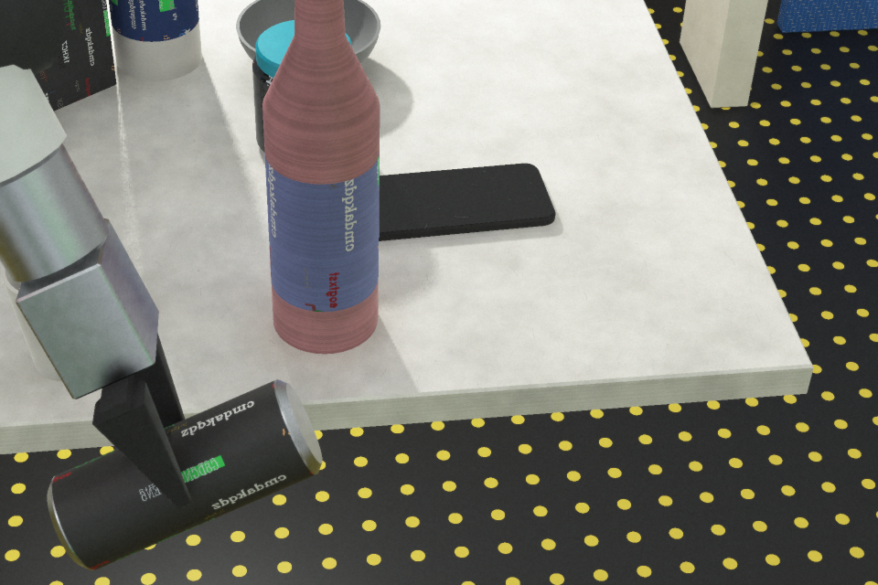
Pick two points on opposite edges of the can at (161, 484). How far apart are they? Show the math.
Actual size ~ 13.8 cm
Opposite edges: (56, 531), (309, 421)
Size in pixels = sqrt((309 - 56)**2 + (531 - 421)**2) = 276 px
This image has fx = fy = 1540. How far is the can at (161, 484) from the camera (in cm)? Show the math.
Distance from the camera = focal length * actual size / size in pixels = 1540 * 13.8 / 276 = 77.0 cm
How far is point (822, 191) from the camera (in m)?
2.60
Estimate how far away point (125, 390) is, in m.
0.72
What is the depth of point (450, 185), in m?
1.23
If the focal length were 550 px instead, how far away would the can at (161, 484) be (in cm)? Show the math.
Distance from the camera = focal length * actual size / size in pixels = 550 * 13.8 / 276 = 27.5 cm
